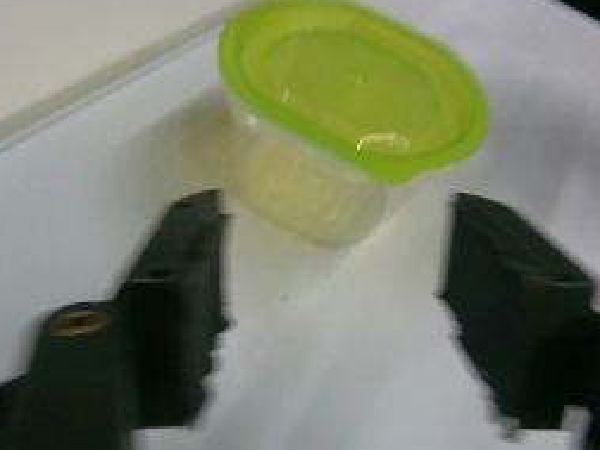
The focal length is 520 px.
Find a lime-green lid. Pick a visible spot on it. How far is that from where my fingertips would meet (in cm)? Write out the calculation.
Where the fingertips would meet: at (332, 251), depth ≈ 11.4 cm
Lime-green lid: at (363, 86), depth ≈ 19.9 cm
Ahead = object depth − fingertip depth = 19.9 − 11.4 = 8.5 cm
Right of the fingertips ≈ 1.9 cm
Down from the fingertips ≈ -5.8 cm
Straight-line distance = √(ahead² + right² + down²) = √(8.5² + 1.9² + (-5.8)²) = 10.5 cm
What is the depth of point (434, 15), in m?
0.390
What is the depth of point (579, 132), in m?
0.332
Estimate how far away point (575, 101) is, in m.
0.358
